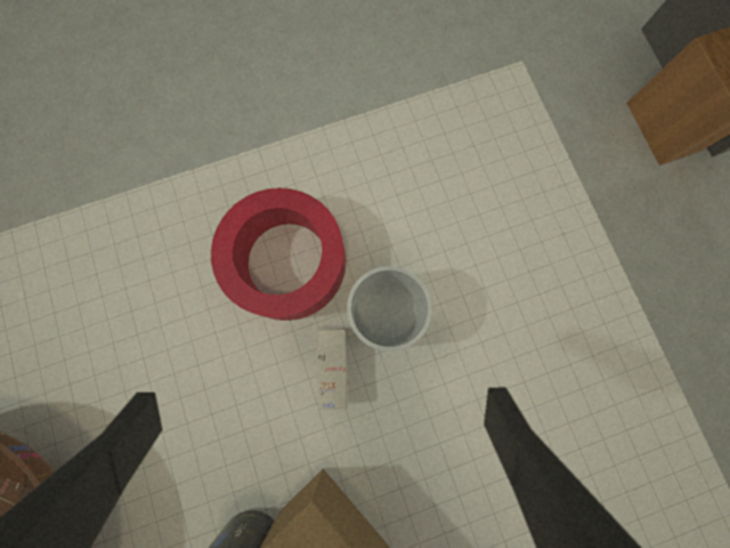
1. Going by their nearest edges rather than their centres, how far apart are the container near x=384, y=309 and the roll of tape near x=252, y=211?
about 17 millimetres
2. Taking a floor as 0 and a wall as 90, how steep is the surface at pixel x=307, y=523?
about 0 deg
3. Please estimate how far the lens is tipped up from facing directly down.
about 10 deg
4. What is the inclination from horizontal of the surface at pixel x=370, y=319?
about 0 deg
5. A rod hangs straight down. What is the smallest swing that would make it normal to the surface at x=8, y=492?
about 0 deg
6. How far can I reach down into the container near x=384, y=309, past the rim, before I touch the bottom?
about 62 millimetres
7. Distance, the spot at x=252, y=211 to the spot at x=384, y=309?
about 148 millimetres
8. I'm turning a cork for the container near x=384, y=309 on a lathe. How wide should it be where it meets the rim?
about 60 millimetres
